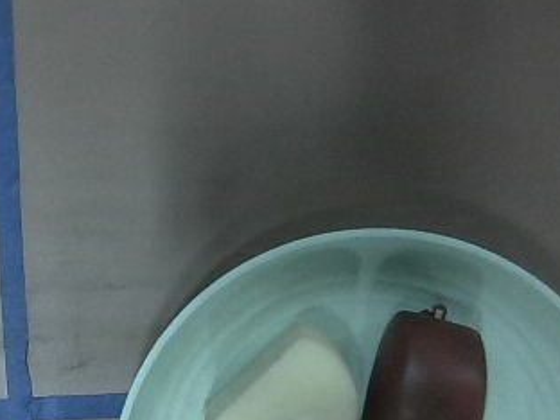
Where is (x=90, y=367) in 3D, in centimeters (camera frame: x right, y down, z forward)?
(-7.7, 6.4, 32.9)

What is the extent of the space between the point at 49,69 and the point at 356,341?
0.162 m

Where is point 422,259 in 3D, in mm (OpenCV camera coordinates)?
(53, 19, 321)

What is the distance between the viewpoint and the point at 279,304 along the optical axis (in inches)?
12.92

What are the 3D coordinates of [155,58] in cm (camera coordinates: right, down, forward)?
(-4.8, -5.9, 32.2)

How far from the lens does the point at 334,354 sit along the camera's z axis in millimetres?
300

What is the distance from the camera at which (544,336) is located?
0.328 meters

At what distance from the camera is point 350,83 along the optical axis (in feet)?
1.079

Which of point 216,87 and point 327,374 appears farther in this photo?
point 216,87

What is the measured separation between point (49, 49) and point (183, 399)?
0.485 ft

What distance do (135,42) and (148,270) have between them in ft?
0.293

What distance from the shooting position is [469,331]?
1.032 ft

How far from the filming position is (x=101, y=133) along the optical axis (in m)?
0.322

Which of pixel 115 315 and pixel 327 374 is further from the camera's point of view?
pixel 115 315

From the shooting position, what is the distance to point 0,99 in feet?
1.044

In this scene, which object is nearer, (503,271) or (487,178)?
(503,271)

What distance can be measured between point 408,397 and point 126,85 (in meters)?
0.158

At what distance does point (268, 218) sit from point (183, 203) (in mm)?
34

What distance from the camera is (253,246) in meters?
0.331

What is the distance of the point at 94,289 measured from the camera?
0.327m

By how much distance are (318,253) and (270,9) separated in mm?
96
